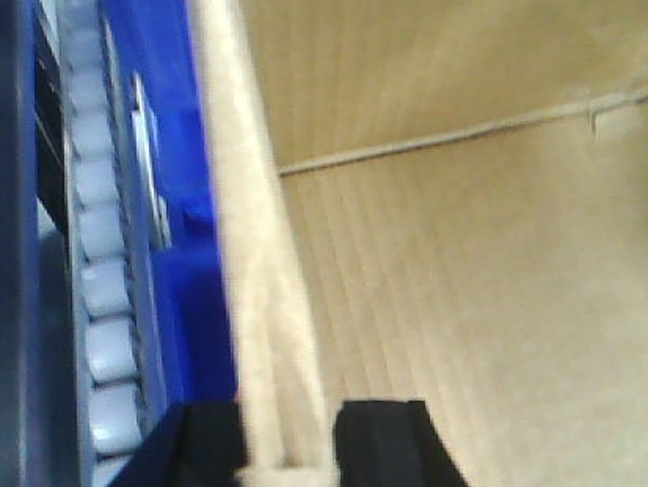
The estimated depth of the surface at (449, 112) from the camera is 12.1 inches.
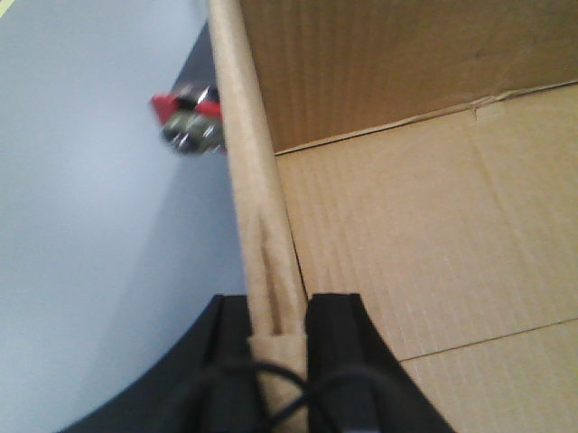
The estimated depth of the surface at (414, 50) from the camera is 9.9 inches.
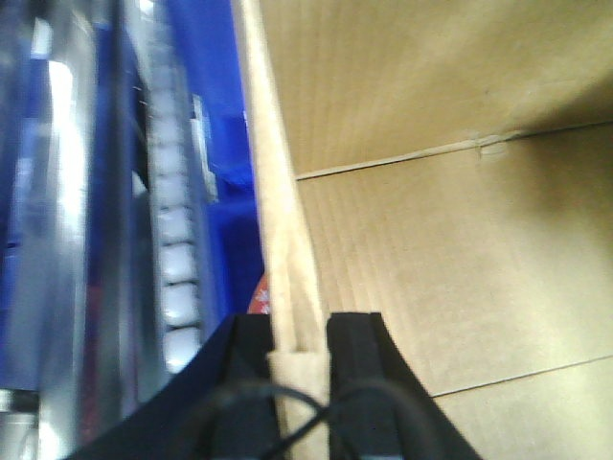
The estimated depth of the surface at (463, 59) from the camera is 9.9 inches.
